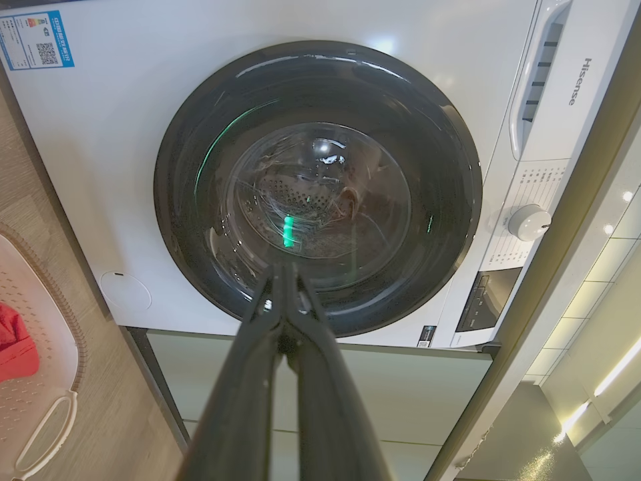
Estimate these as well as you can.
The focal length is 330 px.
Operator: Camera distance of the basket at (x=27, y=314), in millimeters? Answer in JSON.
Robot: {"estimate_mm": 406}
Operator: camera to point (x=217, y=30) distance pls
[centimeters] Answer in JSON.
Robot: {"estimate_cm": 37.7}
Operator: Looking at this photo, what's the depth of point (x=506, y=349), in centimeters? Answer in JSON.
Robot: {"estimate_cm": 68.6}
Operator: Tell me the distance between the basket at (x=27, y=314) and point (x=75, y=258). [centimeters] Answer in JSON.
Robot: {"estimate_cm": 23.1}
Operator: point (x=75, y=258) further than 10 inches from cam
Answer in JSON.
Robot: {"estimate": true}
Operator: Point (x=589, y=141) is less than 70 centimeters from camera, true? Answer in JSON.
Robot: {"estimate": true}
